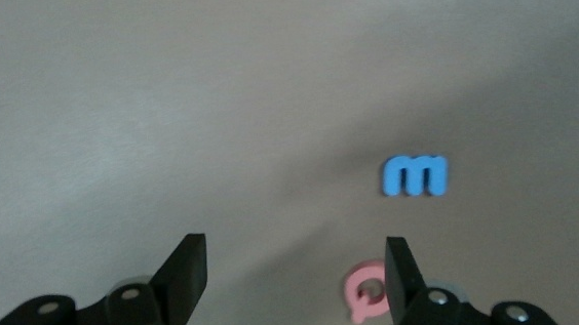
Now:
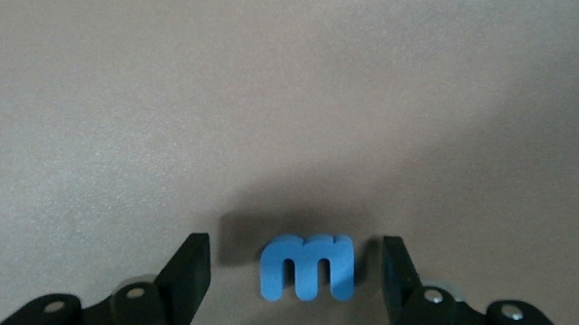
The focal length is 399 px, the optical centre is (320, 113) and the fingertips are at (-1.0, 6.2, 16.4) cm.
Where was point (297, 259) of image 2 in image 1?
[409, 168]
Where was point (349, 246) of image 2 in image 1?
[442, 160]
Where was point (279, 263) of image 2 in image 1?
[397, 172]
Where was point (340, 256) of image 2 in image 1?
[437, 166]
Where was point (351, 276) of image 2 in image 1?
[444, 179]
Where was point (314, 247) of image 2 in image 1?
[421, 160]
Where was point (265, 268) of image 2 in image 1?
[389, 174]
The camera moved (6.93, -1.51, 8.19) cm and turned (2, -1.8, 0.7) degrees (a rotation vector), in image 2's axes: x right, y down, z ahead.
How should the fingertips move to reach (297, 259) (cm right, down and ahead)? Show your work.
In image 1: (409, 168)
Lens distortion: small
With the camera's turn undone = (409, 168) rotated by (-2, 1.8, -0.7) degrees = (424, 182)
Disparity in x = 424 - 297 = 127 px
Pixels from centre = 424 - 320 = 104 px
Depth = (focal length × move right - pixels from centre × move ahead) / disparity = (399 × 6.93 - 104 × 8.19) / 127 = (2765.07 - 851.76) / 127 = 1913.31 / 127 = 15.1 cm
Right of the camera = (x - centre x) × depth / focal length = (297 - 320) × 15.1 / 399 = -0.9 cm
Down from the camera = (y - centre y) × depth / focal length = (259 - 113) × 15.1 / 399 = 5.5 cm
Offset = (right, down, depth) - fingertips = (-0.9, 5.5, 15.1) - (-1.0, 6.2, 16.4) = (0.1, -0.7, -1.3) cm
Would the fingertips close on that exact spot? yes
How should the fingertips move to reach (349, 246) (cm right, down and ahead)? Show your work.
In image 1: (442, 160)
Lens distortion: small
With the camera's turn undone = (442, 160) rotated by (-2, 1.8, -0.7) degrees = (457, 173)
Disparity in x = 457 - 349 = 108 px
Pixels from centre = 457 - 320 = 137 px
Depth = (focal length × move right - pixels from centre × move ahead) / disparity = (399 × 6.93 - 137 × 8.19) / 108 = (2765.07 - 1122.03) / 108 = 1643.04 / 108 = 15.2 cm
Right of the camera = (x - centre x) × depth / focal length = (349 - 320) × 15.2 / 399 = 1.1 cm
Down from the camera = (y - centre y) × depth / focal length = (246 - 113) × 15.2 / 399 = 5.1 cm
Offset = (right, down, depth) - fingertips = (1.1, 5.1, 15.2) - (-1.0, 6.2, 16.4) = (2.1, -1.1, -1.2) cm
Would the fingertips close on that exact spot? maybe
